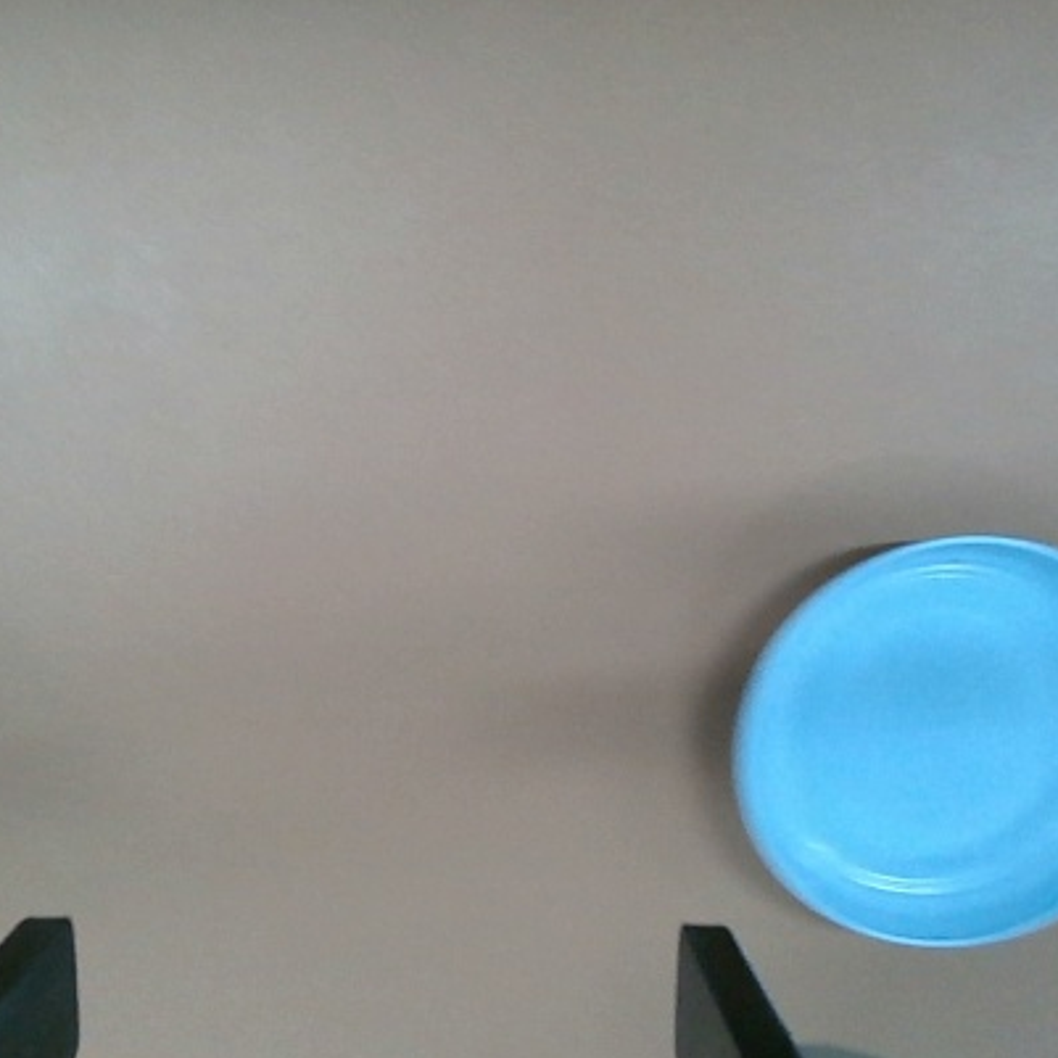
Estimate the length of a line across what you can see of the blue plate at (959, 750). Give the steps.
True span ≈ 19.6 cm
Edges: (960, 539), (960, 943)
Span in pixels = 943 − 539 = 404 px
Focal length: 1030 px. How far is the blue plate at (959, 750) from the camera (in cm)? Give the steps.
Distance = focal length × true span / span in pixels = 1030 × 19.6 / 404 = 50.0 cm
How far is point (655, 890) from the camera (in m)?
0.51
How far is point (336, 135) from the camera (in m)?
0.45
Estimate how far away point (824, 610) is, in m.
0.47
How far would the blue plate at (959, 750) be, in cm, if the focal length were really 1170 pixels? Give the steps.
Distance = focal length × true span / span in pixels = 1170 × 19.6 / 404 = 56.8 cm
